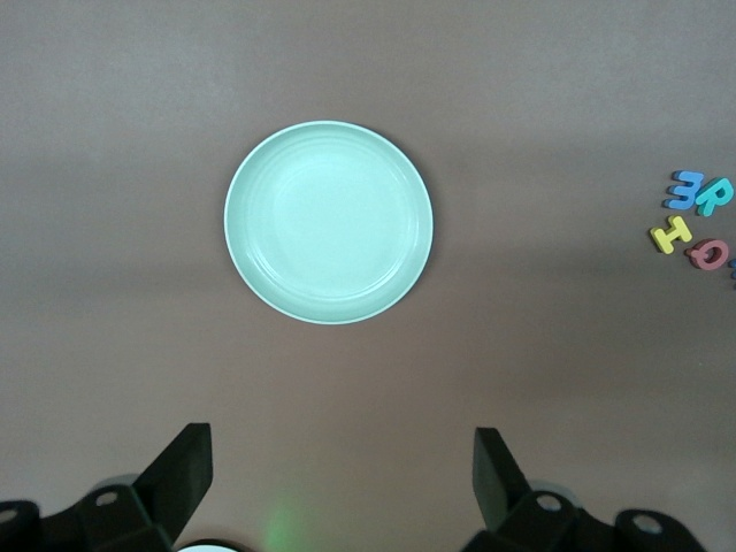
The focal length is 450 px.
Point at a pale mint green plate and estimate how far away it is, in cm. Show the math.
Location: (328, 207)
Edge pixels: (224, 222), (431, 222)
Apparent size = 431 - 224 = 207 px
Real size ≈ 19.7 cm
Depth = focal length × real size / apparent size = 450 × 19.7 / 207 = 42.8 cm
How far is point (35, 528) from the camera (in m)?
0.098
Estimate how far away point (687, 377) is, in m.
0.519
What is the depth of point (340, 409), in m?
0.530
